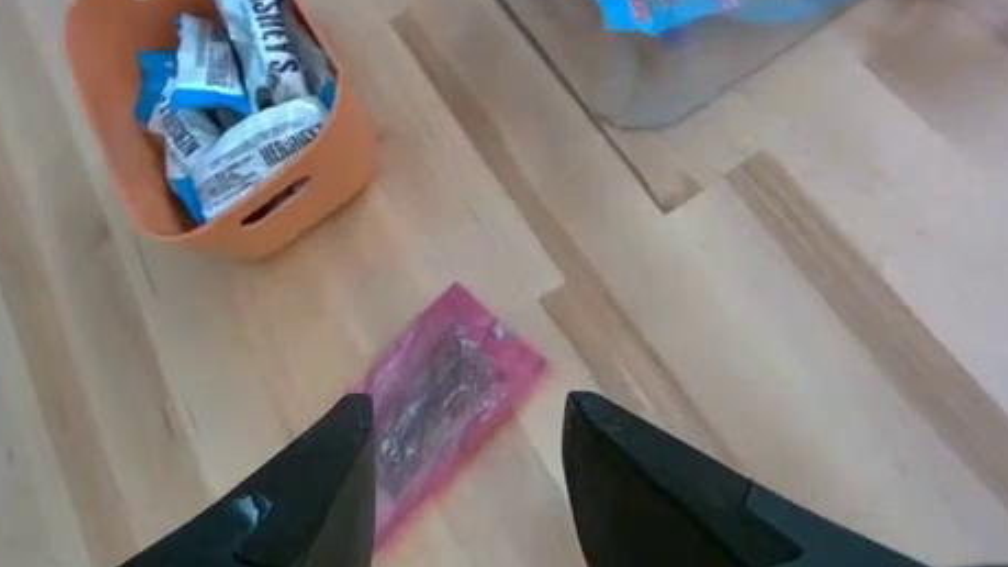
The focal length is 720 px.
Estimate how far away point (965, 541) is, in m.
0.213
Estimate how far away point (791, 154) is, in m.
0.256
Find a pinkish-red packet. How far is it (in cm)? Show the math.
Location: (451, 381)
Edges: (369, 369), (466, 459)
Span in the image = √((466 - 369)² + (459 - 369)²) = 132 px
Actual span ≈ 5.5 cm
Depth = focal length × actual span / span in the image = 720 × 5.5 / 132 = 30.0 cm
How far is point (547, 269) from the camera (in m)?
0.280
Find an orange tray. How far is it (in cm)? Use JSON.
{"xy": [119, 25], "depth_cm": 34.3}
